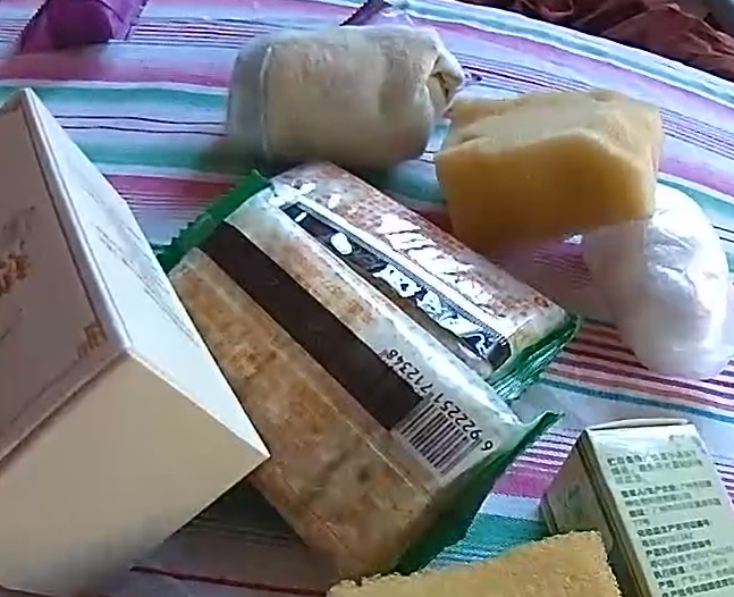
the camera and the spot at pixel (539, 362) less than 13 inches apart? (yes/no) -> Yes
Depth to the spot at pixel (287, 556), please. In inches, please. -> I'd estimate 5.6 inches.
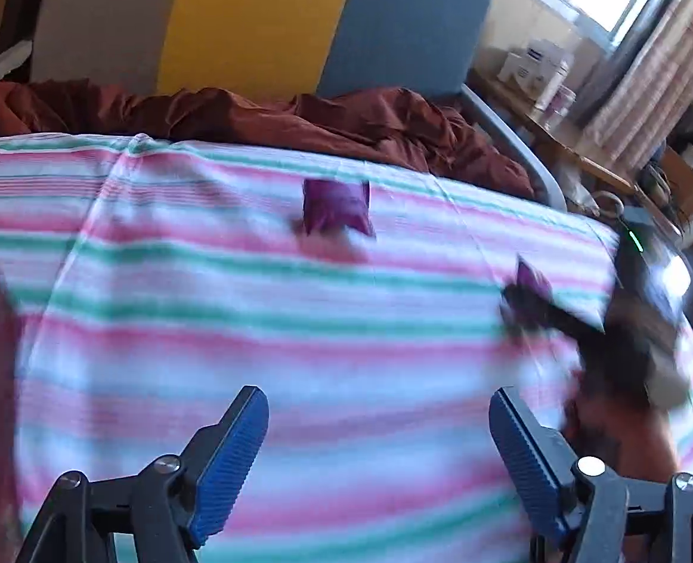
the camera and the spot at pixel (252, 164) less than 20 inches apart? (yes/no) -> Yes
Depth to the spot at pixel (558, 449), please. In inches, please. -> I'd estimate 2.9 inches.
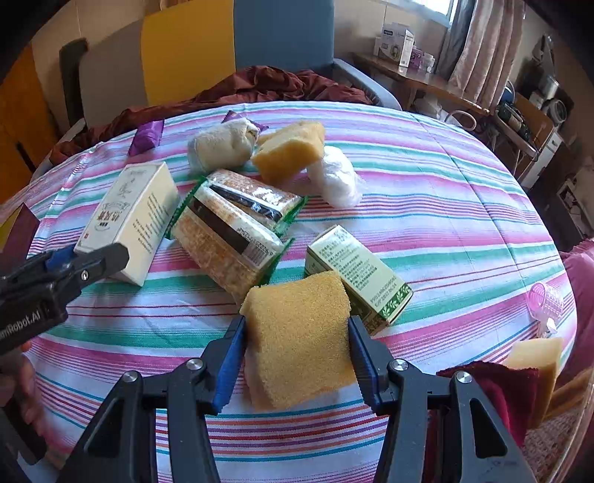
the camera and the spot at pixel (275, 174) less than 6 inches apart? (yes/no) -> No
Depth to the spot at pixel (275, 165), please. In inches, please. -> I'd estimate 7.9 inches.
